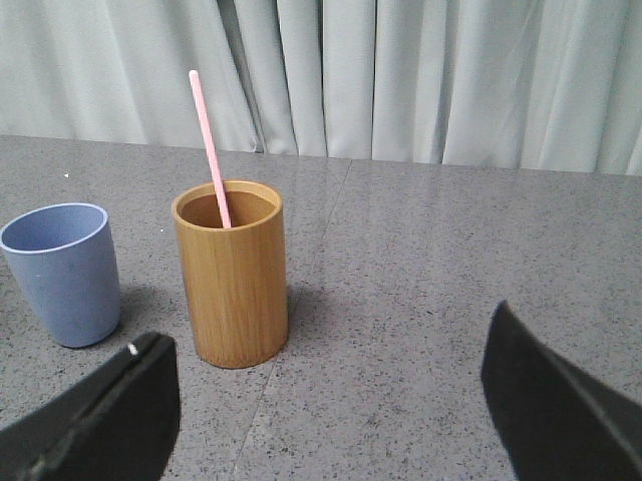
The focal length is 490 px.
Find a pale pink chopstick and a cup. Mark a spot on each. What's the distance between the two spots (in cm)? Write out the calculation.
Pale pink chopstick: at (210, 146), depth ≈ 38.5 cm
Cup: at (62, 272), depth ≈ 37.1 cm
Difference in the image plane ≈ 14.3 cm
Depth difference = 38.5 - 37.1 = 1.4 cm
Total distance = sqrt(difference in the image plane^2 + depth difference^2) = sqrt(14.3^2 + 1.4^2) = 14.4 cm
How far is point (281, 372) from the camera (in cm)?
39.6
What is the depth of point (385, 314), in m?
0.456
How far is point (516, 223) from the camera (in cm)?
59.9
